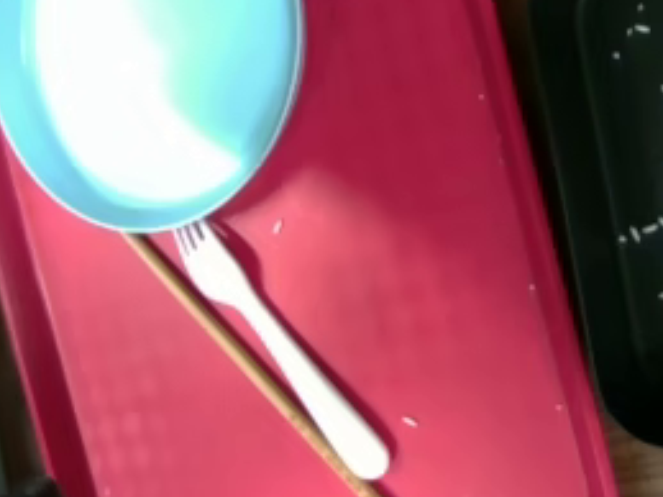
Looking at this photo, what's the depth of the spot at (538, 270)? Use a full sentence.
From where the picture was taken, the spot at (538, 270) is about 33.3 centimetres away.
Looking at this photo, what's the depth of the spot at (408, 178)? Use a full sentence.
From where the picture was taken, the spot at (408, 178) is about 35.9 centimetres away.
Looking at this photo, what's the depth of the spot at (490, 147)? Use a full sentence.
From where the picture was taken, the spot at (490, 147) is about 34.0 centimetres away.
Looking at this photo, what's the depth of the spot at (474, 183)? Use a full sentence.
From where the picture was taken, the spot at (474, 183) is about 34.5 centimetres away.
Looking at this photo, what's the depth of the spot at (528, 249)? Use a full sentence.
From where the picture was taken, the spot at (528, 249) is about 33.6 centimetres away.
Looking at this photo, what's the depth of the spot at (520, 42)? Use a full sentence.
From where the picture was taken, the spot at (520, 42) is about 32.8 centimetres away.
